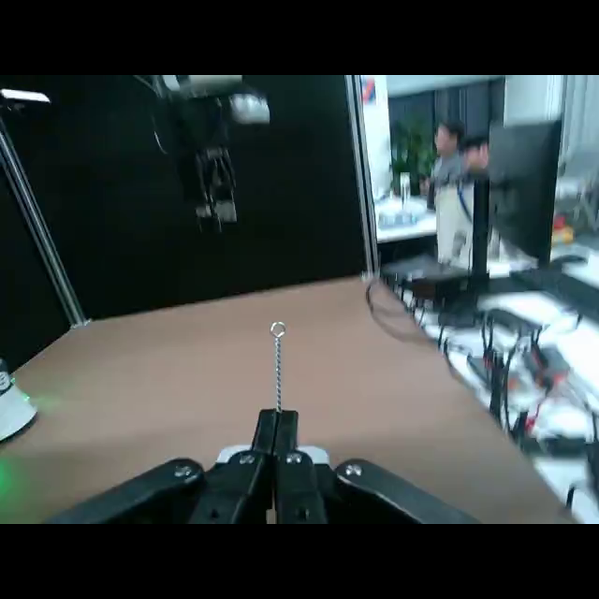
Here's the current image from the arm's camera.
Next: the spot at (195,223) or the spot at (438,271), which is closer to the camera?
spot at (438,271)

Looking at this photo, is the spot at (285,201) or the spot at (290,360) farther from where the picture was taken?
spot at (285,201)

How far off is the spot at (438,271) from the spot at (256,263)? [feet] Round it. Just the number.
2

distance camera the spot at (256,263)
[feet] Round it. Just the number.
4

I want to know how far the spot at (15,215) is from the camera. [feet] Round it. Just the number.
4

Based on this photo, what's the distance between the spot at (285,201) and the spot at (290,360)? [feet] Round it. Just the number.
2

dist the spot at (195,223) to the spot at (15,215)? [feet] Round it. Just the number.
2

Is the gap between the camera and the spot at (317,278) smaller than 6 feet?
yep

